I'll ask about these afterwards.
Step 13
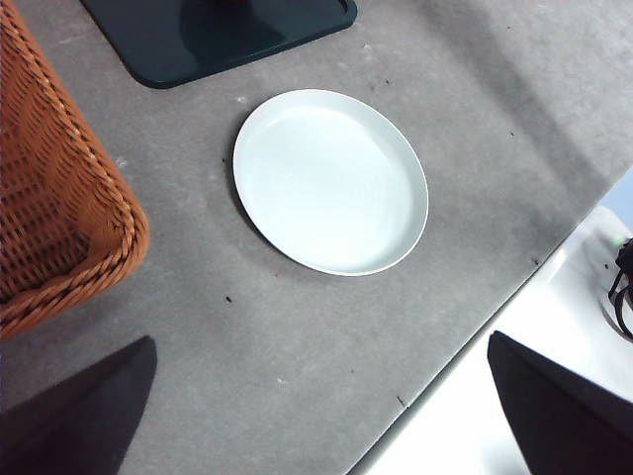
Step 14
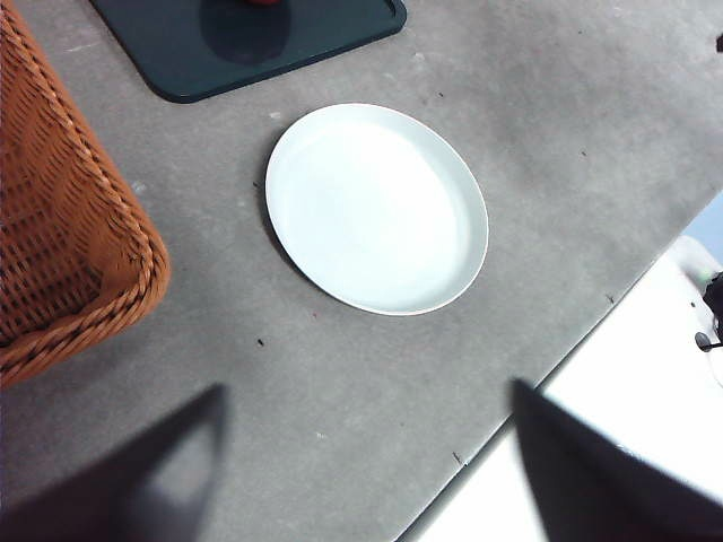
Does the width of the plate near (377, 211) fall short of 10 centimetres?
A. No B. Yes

A

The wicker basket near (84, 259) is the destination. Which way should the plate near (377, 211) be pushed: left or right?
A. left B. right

A

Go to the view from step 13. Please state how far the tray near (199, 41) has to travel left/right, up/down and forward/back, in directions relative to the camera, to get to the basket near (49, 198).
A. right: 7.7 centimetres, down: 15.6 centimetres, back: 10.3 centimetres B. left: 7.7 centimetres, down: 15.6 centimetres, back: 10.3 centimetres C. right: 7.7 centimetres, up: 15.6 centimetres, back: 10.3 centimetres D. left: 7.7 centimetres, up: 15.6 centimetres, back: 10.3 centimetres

B

